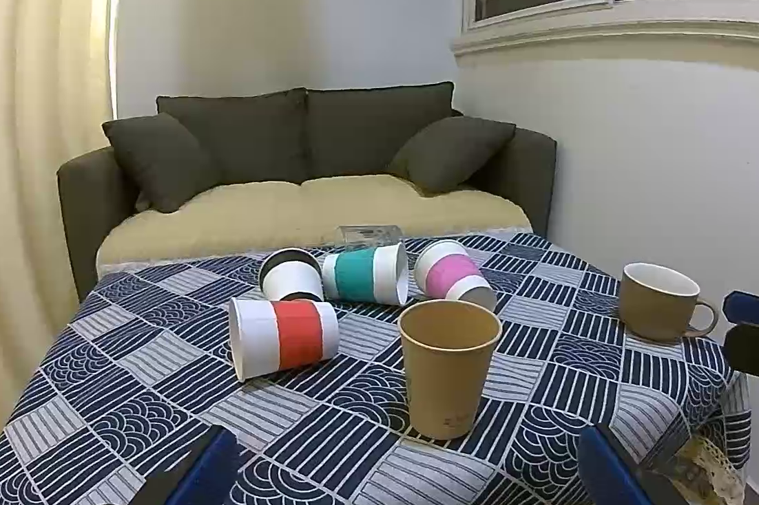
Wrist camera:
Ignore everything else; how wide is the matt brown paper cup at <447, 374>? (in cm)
Around 5.7 cm.

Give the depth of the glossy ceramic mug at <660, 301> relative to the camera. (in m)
Around 0.410 m.

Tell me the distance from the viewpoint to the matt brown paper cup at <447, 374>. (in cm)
Around 27.1 cm.

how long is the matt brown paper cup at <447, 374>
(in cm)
Around 10.4 cm.

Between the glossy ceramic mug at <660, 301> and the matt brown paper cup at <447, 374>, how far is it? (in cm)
Around 29.1 cm.

